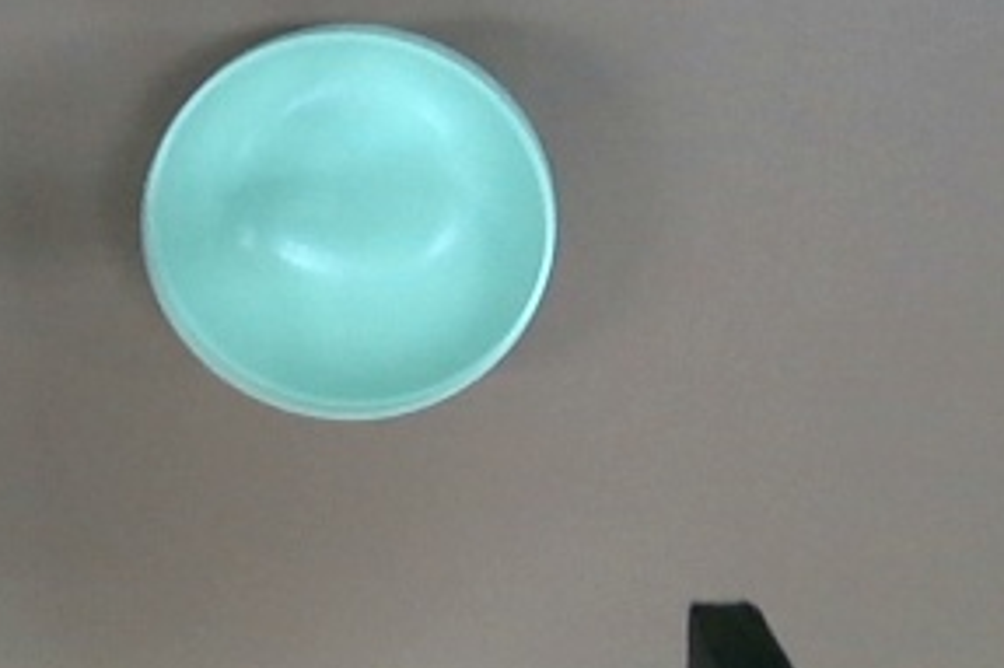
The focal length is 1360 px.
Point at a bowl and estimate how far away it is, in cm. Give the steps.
Position in the image: (351, 201)
Opposite edges: (145, 222), (554, 222)
Size in the image = 554 - 145 = 409 px
True size ≈ 14.0 cm
Depth = focal length * true size / size in the image = 1360 * 14.0 / 409 = 46.6 cm
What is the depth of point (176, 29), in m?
0.474
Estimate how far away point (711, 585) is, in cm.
52.9
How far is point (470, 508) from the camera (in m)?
0.524
